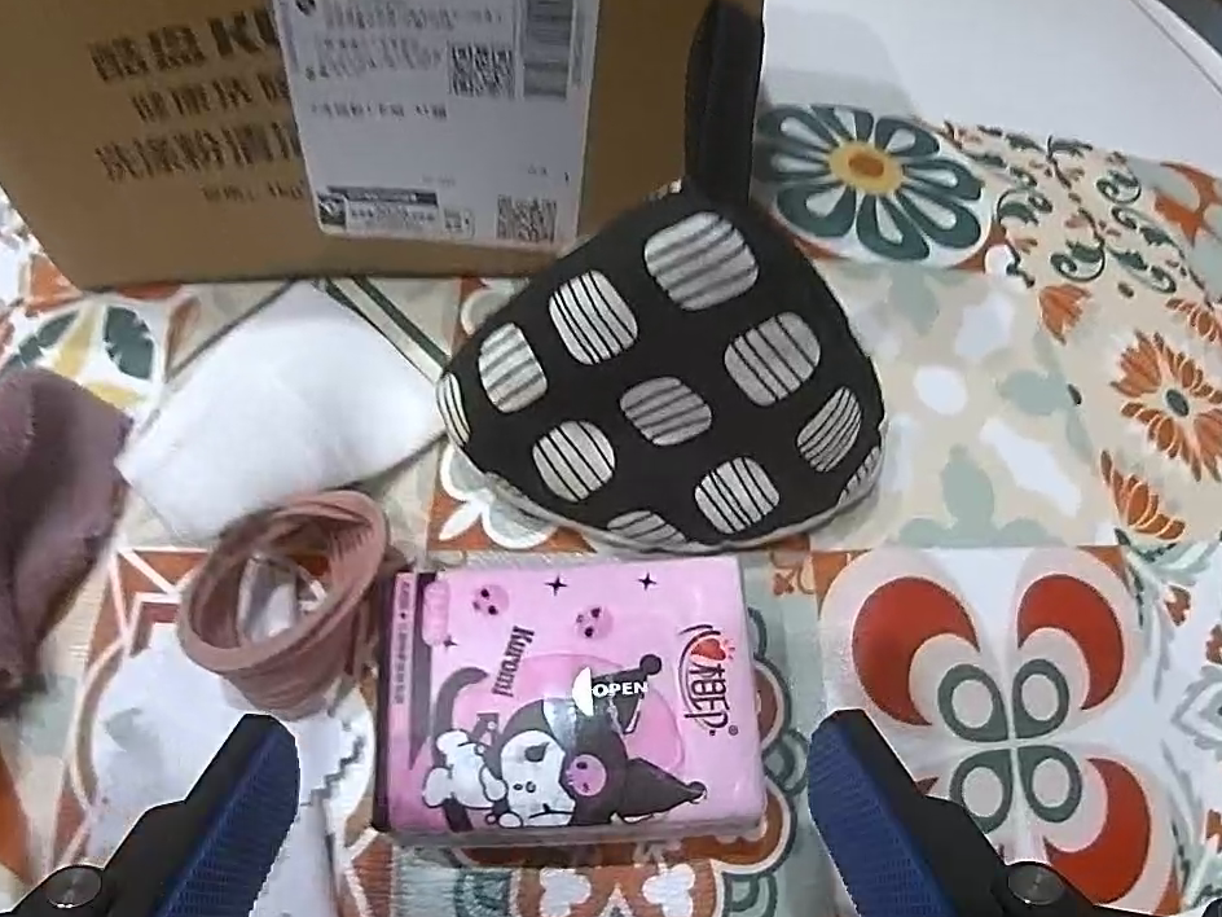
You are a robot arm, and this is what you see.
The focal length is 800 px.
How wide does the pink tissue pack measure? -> About 0.067m, judging by the image.
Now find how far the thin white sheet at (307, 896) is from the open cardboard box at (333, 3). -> 0.193m or so.
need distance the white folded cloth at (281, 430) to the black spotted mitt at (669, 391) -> It's about 0.092m.
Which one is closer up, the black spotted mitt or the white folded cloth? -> That's the black spotted mitt.
